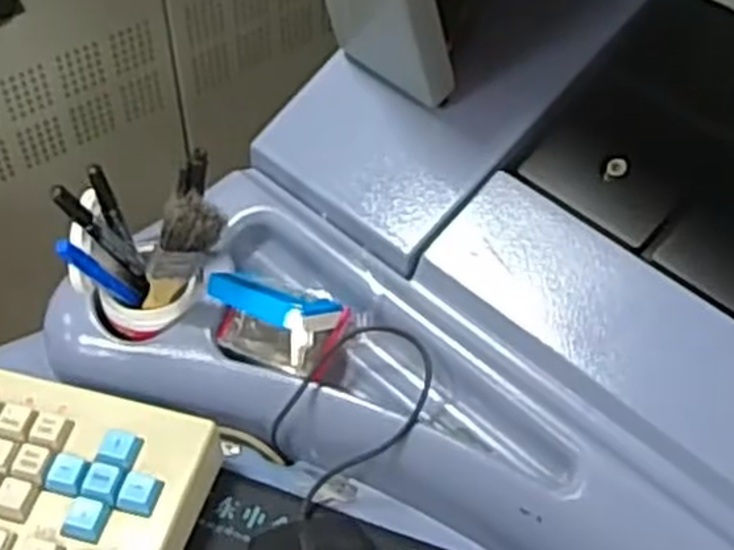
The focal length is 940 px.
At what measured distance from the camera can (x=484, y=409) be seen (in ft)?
1.49

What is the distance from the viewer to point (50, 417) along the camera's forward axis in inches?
18.56

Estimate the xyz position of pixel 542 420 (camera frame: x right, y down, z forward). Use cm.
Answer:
(8.3, 6.9, 44.2)

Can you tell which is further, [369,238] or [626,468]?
[369,238]

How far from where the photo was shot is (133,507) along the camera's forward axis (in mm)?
439

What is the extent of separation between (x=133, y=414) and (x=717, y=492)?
0.924 ft

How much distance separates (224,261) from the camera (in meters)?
0.52

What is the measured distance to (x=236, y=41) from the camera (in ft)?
3.61

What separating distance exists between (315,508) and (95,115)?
2.226 ft

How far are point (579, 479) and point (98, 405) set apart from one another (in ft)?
0.80

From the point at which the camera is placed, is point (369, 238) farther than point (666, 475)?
Yes

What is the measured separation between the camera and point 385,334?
0.49m

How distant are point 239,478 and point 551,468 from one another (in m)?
0.16

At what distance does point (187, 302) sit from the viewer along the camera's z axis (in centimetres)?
51.0

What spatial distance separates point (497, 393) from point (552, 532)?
7.1cm

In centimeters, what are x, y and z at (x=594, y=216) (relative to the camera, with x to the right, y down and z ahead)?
(11.3, -2.7, 47.6)

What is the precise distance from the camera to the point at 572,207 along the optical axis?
1.582ft

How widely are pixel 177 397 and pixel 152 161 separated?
26.23 inches

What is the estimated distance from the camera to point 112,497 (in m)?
0.44

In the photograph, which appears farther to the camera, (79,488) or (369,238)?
(369,238)

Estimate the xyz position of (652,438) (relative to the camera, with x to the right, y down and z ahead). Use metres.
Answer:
(0.130, 0.075, 0.424)
